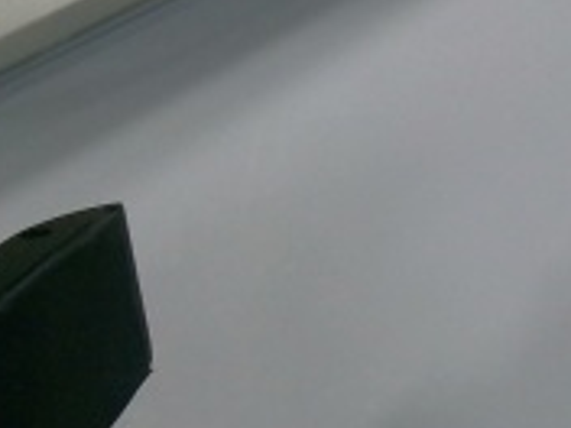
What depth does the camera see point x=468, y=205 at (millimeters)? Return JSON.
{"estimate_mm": 178}
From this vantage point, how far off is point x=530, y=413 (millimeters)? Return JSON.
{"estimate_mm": 142}
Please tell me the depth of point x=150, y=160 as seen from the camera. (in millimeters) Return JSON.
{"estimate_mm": 202}
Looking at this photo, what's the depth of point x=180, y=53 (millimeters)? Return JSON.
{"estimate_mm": 227}
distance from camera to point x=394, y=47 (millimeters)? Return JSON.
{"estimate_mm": 217}
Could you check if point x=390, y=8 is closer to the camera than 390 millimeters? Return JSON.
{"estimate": true}
